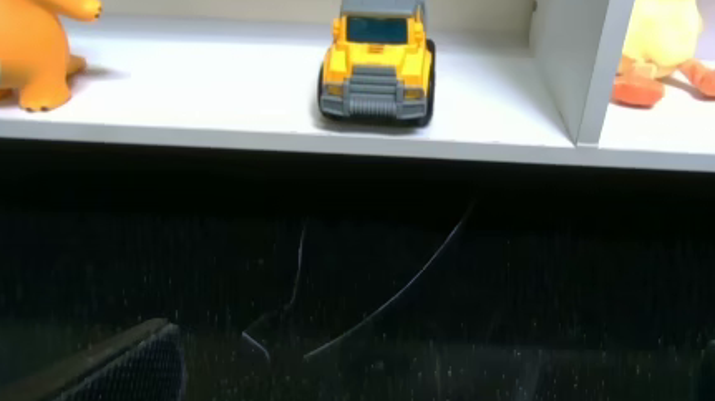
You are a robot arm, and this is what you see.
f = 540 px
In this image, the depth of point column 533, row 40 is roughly 39.7 centimeters.
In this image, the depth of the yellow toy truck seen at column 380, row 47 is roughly 27.4 centimeters.
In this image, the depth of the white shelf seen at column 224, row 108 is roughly 32.3 centimeters.
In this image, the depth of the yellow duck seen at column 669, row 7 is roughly 31.8 centimeters.
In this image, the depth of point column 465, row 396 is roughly 25.9 centimeters.
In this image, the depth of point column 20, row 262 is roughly 35.3 centimeters.
